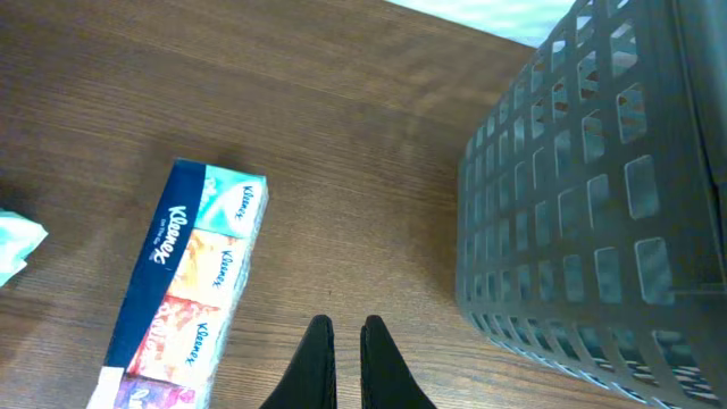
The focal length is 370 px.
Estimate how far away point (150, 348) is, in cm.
25.2
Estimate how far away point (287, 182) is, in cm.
36.6
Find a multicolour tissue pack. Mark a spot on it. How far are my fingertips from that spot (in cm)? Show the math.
Where the fingertips would meet: at (360, 336), depth: about 9.5 cm
Multicolour tissue pack: at (187, 283), depth: about 27.0 cm
Forward = object depth - fingertip depth = 27.0 - 9.5 = 17.5 cm
Right of the fingertips: about -12.8 cm
Down from the fingertips: about 2.4 cm
Distance = sqrt(forward^2 + right^2 + down^2) = sqrt(17.5^2 + (-12.8)^2 + 2.4^2) = 21.8 cm
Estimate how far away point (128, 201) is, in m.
0.328
